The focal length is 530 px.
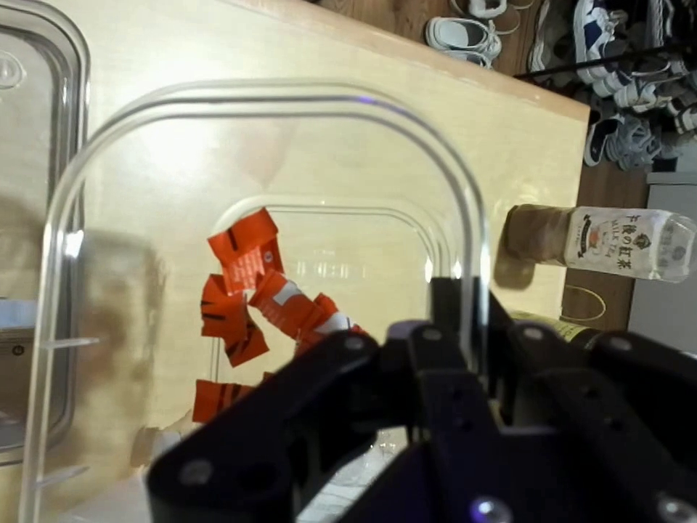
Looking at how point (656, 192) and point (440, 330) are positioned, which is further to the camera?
point (656, 192)

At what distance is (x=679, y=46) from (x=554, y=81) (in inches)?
15.64

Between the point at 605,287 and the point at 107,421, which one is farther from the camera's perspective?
the point at 605,287

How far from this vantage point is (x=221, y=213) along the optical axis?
1.321 feet

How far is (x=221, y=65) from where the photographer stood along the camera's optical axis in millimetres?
393

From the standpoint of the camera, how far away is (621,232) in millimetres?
452

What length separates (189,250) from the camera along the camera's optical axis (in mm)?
394

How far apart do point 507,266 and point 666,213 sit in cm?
17.0

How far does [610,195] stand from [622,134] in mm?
243

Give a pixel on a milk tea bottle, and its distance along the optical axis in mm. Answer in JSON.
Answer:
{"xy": [610, 236], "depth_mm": 459}

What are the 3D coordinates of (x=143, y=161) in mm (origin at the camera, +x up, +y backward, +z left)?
(69, -372, 141)

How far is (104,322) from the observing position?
0.371m

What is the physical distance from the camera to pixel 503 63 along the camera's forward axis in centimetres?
156.8

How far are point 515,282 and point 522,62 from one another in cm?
125.6

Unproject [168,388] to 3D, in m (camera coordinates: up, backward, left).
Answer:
(-0.094, -0.397, 0.133)

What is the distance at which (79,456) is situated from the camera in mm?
373

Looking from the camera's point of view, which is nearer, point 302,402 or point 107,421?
point 302,402

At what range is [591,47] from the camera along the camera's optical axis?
148.0 cm
